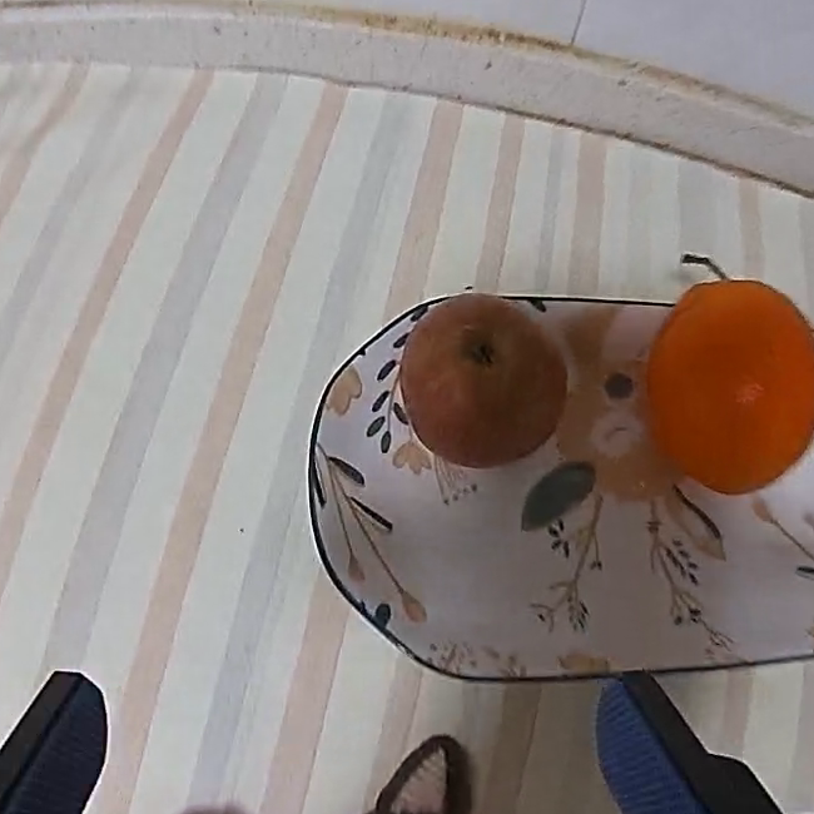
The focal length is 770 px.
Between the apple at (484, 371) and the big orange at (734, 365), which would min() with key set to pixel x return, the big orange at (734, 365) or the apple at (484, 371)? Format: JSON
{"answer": "the apple"}
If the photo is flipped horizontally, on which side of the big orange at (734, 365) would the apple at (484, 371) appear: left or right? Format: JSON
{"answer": "right"}
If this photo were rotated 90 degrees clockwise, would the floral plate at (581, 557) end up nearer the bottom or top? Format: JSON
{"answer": "bottom"}
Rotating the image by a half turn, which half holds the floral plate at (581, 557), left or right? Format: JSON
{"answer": "left"}
